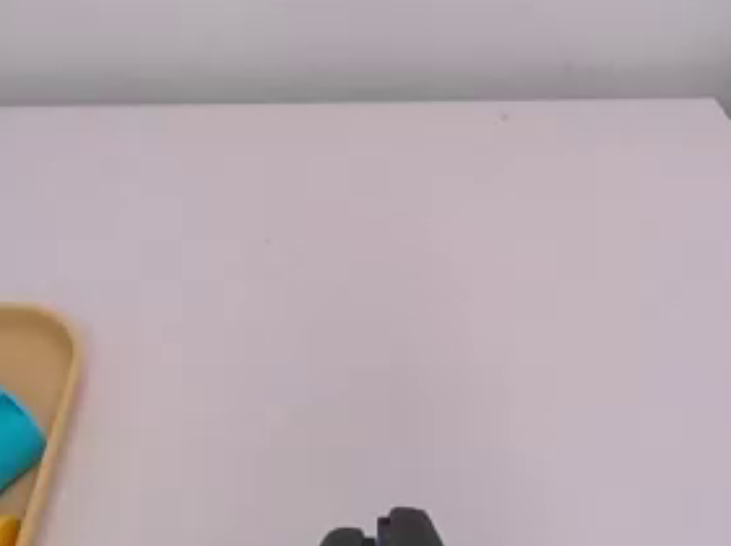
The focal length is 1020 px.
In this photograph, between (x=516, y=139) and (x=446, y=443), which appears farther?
(x=516, y=139)

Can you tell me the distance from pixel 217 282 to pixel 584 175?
19.1 centimetres

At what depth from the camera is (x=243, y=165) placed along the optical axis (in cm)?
50.4

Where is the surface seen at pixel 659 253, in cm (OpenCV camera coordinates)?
(13.0, -0.9, 44.9)

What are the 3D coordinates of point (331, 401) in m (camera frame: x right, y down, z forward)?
(-0.012, 0.047, 0.376)

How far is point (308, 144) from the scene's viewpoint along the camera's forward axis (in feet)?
1.71

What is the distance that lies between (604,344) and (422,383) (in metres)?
0.08

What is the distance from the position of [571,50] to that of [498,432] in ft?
0.94

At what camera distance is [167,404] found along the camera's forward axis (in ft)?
1.23

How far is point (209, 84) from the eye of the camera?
0.58 m

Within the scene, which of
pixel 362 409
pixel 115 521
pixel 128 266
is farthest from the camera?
pixel 128 266

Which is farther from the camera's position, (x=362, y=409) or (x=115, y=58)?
(x=115, y=58)

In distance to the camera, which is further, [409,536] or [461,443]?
[461,443]

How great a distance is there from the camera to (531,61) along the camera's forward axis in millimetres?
575

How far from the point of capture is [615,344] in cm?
40.0

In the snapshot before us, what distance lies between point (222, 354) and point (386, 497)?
93 mm

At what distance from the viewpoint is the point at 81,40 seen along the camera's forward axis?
0.56 m

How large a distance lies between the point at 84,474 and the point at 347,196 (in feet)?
0.63

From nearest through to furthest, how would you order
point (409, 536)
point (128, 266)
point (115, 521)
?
point (409, 536)
point (115, 521)
point (128, 266)

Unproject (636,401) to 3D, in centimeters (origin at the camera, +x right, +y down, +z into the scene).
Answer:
(9.9, 4.7, 37.5)

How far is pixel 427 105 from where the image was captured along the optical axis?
556mm

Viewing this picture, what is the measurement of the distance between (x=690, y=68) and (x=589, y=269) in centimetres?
20.6

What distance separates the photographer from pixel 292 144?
0.52 meters
